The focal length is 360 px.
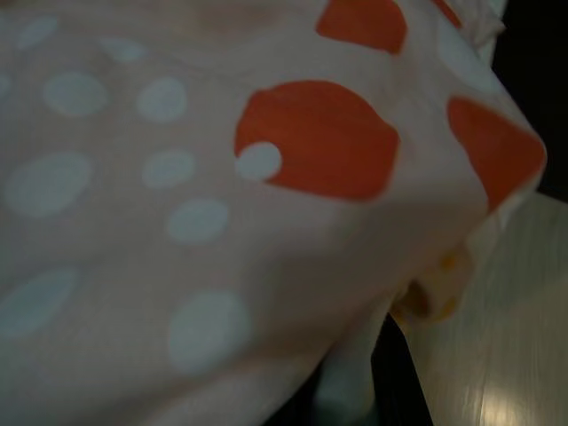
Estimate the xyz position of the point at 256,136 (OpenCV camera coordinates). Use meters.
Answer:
(-0.006, -0.016, 0.081)

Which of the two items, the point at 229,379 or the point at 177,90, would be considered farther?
the point at 177,90

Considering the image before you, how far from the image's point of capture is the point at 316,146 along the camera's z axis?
3.14 inches

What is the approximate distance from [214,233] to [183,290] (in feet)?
0.04

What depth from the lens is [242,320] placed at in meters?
0.07

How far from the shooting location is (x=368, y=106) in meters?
0.09

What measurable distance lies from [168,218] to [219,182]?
1.3 centimetres

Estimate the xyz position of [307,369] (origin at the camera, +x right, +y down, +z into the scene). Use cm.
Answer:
(0.4, 3.1, 6.8)

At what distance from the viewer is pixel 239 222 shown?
0.07 metres

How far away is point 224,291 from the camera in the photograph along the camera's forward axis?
6.7cm

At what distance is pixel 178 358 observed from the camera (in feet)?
0.21

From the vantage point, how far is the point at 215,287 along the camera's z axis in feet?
0.22

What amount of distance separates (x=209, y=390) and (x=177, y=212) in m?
0.03

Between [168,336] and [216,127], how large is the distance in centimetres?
4.6

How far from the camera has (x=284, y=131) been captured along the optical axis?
82mm

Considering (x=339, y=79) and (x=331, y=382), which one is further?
(x=339, y=79)

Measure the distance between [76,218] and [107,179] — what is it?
0.01 m

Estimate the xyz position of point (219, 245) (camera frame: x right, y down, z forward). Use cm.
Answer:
(-1.3, 0.7, 7.1)

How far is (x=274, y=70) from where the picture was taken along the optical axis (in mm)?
93
